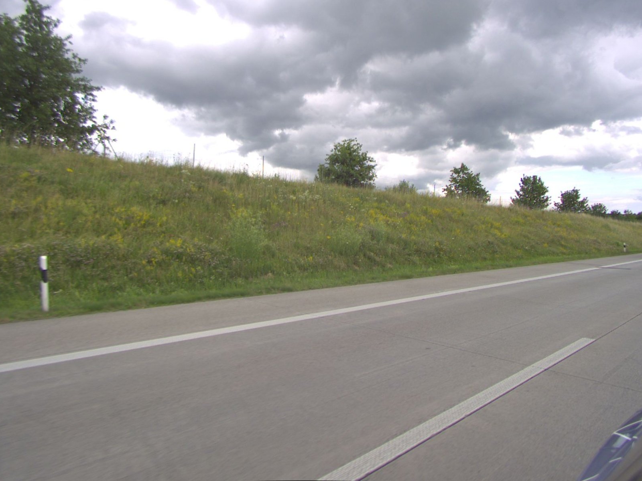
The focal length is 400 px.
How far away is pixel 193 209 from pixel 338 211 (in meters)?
9.41

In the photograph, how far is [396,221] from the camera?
83.2ft

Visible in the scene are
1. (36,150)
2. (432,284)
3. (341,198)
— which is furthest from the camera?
(341,198)

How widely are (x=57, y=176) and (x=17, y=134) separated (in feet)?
26.1

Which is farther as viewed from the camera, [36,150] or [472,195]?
[472,195]

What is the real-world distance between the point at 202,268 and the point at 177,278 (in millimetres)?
1054

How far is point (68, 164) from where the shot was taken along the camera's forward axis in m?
16.8

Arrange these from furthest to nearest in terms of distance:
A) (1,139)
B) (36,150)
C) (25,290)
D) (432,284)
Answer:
(1,139) > (36,150) > (432,284) > (25,290)

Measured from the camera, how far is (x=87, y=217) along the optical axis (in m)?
13.2

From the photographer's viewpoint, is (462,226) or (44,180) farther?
(462,226)

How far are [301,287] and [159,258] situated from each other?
16.1ft

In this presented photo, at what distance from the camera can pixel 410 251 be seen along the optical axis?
70.6 ft

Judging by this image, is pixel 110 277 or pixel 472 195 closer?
pixel 110 277

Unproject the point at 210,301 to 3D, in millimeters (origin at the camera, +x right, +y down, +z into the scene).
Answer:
(-2483, 1323, 8884)

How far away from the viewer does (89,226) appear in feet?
42.1

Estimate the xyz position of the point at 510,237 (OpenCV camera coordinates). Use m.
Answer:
(15.77, -0.23, 33.81)

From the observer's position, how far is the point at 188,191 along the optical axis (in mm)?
18315

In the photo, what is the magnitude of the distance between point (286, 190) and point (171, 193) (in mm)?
7987

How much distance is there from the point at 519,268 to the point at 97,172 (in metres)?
19.4

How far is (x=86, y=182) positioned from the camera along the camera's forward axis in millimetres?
15254

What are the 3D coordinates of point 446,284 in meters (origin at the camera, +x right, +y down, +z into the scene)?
(3.87, 1.30, 12.44)

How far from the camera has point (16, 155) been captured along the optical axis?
15754 mm

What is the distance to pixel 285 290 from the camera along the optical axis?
34.8 ft
